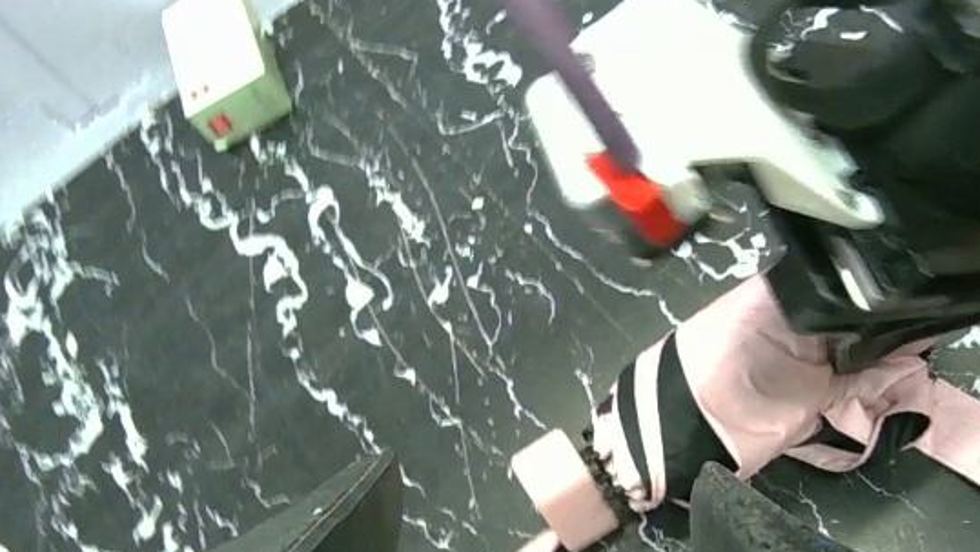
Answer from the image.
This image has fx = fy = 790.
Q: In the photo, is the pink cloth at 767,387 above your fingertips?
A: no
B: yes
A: B
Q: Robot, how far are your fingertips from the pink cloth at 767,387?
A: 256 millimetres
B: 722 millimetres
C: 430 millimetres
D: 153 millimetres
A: D
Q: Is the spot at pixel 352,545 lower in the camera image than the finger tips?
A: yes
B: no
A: A
